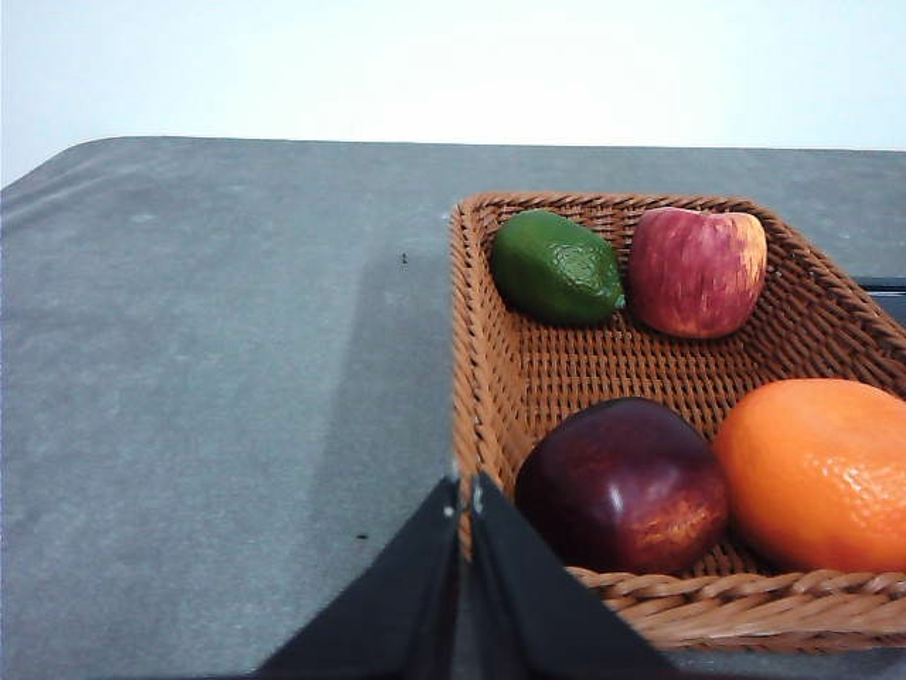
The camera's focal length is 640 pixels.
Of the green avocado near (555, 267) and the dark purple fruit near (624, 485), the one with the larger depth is the green avocado.
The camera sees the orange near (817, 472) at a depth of 20 centimeters.
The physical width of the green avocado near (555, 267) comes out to 6 centimeters.
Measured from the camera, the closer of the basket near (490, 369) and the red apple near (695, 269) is the basket.
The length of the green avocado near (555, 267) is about 8 centimeters.
